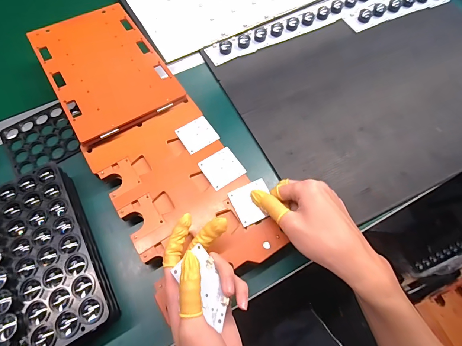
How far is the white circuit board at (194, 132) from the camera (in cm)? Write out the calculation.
Endpoints: (181, 142), (212, 126)
True span ≈ 4.8 cm
Span in the image = √((212 - 181)² + (142 - 126)²) = 35 px
Focal length ≈ 290 px
Depth = focal length × true span / span in the image = 290 × 4.8 / 35 = 39.8 cm
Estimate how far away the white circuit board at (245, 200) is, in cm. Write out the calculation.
Endpoints: (233, 207), (269, 190)
True span ≈ 4.8 cm
Span in the image = √((269 - 233)² + (207 - 190)²) = 40 px
Depth = focal length × true span / span in the image = 290 × 4.8 / 40 = 34.8 cm
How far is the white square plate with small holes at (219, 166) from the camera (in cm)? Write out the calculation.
Endpoints: (206, 178), (237, 159)
True span ≈ 4.7 cm
Span in the image = √((237 - 206)² + (178 - 159)²) = 36 px
Depth = focal length × true span / span in the image = 290 × 4.7 / 36 = 37.9 cm
